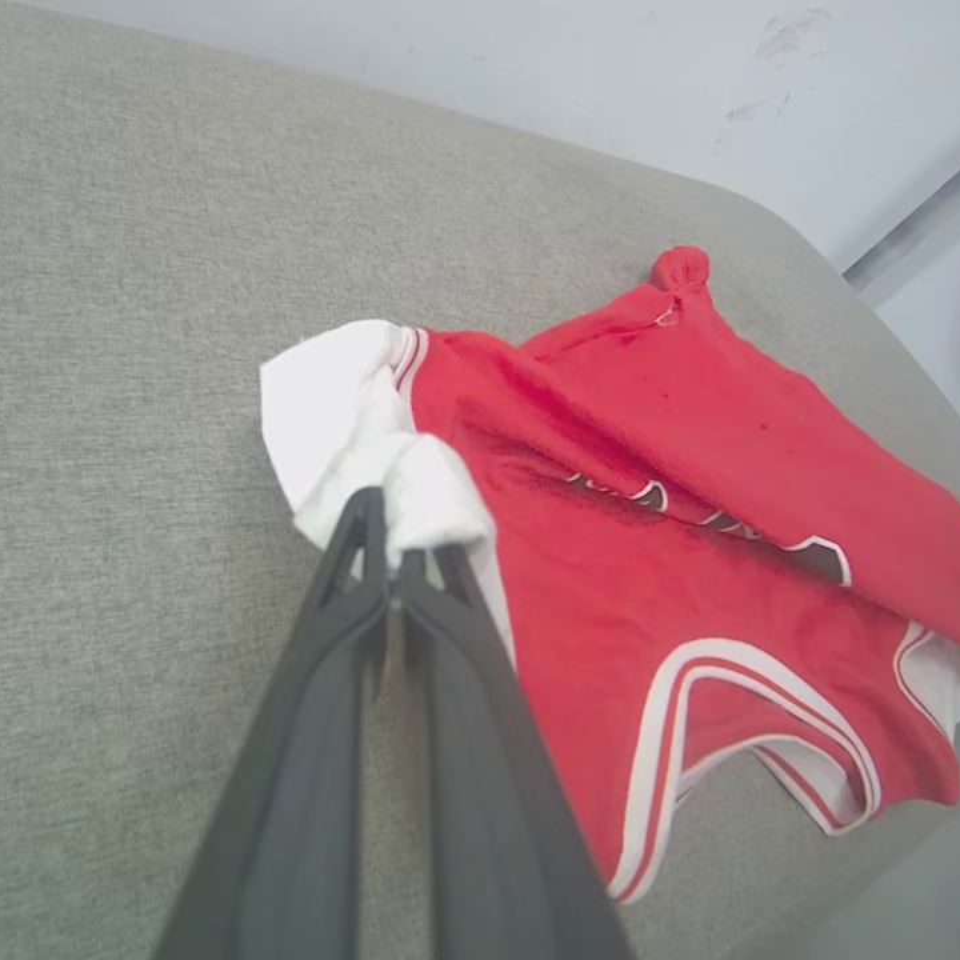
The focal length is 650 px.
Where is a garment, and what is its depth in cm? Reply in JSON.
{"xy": [734, 571], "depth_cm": 28.6}
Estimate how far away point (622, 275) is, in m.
0.388
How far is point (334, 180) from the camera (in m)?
0.325
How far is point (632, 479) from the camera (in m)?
0.268
